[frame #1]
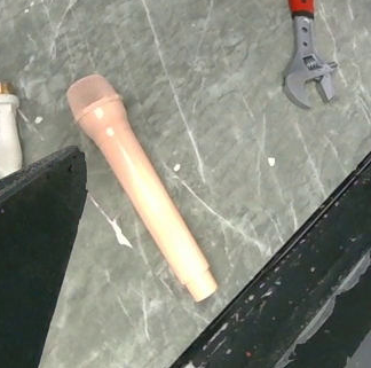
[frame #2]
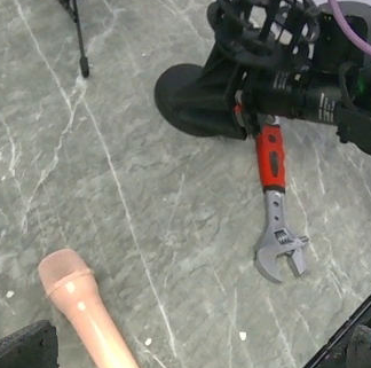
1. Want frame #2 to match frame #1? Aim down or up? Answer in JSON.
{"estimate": "down"}
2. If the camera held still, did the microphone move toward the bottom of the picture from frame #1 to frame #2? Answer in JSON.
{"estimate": "yes"}
